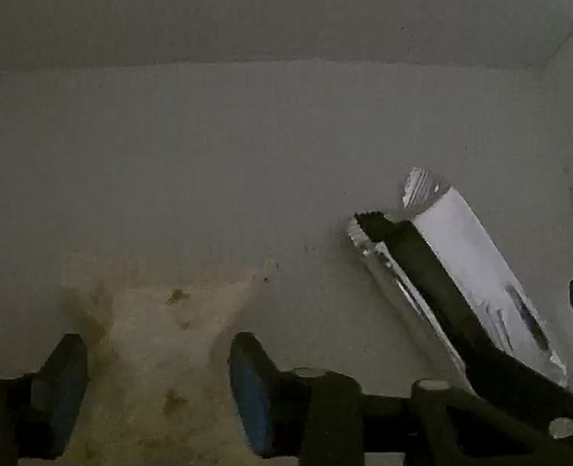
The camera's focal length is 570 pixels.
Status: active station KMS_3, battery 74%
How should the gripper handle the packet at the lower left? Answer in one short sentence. Squeeze it gently so the packet doesn't burst or its contents get crushed.
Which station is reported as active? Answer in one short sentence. The active station is KMS_3.
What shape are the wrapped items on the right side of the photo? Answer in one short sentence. They are long and narrow, like bars or sticks.
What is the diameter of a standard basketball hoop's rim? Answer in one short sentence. A standard basketball rim is 18 inches, or about 46 cm, across on the inside.
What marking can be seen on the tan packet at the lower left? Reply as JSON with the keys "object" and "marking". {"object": "tan packet", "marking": "darker brownish patches"}
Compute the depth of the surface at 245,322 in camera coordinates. 21.0 centimeters
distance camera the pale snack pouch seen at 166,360 15.7 centimeters
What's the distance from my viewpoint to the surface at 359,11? 21.6 centimeters
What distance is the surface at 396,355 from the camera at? 21.8 centimeters
